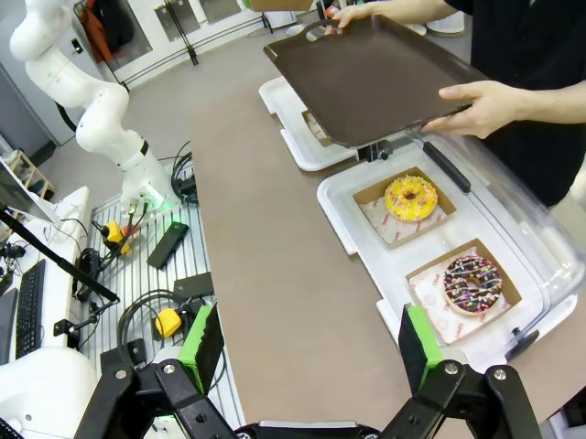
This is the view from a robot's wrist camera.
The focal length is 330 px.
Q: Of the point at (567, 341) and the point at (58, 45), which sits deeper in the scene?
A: The point at (58, 45).
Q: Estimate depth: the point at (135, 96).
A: 143 inches.
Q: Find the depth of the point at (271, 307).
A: 22 inches.
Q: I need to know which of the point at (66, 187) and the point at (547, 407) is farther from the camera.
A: The point at (66, 187).
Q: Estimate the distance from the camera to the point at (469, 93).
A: 15 inches.
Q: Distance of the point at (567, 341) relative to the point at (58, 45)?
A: 184 inches.
